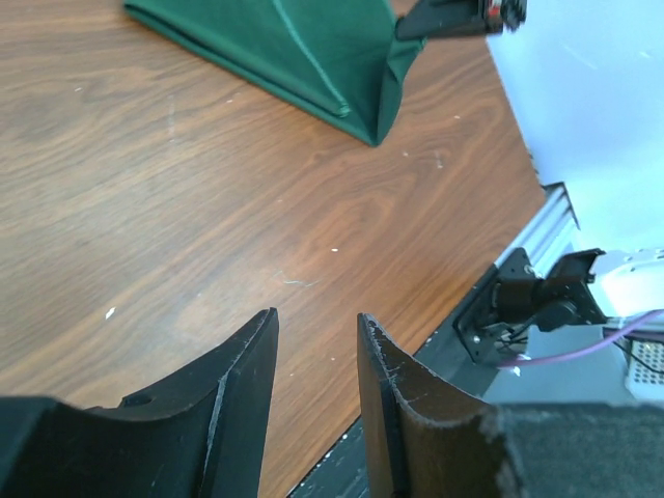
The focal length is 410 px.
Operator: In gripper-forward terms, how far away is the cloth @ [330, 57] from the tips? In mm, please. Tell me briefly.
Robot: The approach-axis offset between the TCP and the cloth @ [330, 57] is 369 mm.
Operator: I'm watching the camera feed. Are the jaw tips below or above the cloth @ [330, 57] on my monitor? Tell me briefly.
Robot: The jaw tips appear below the cloth @ [330, 57] in the image.
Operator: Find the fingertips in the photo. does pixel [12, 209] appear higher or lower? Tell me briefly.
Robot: In the photo, pixel [12, 209] appears higher than the fingertips.
